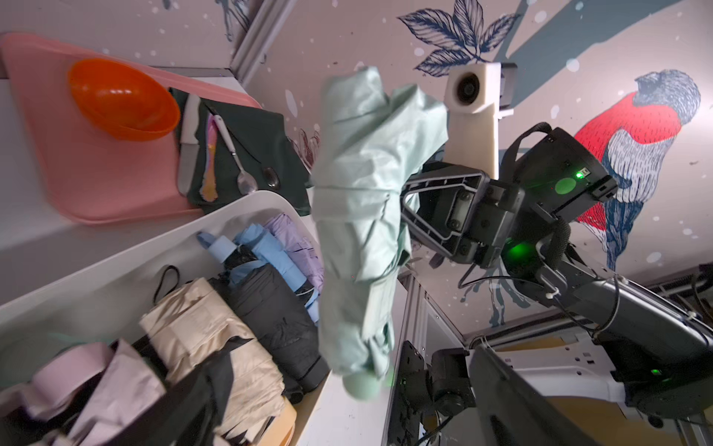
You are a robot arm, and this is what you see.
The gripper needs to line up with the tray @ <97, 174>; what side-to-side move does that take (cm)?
32.1 cm to the left to line up with the tray @ <97, 174>.
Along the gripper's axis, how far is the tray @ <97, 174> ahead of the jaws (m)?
About 0.242 m.
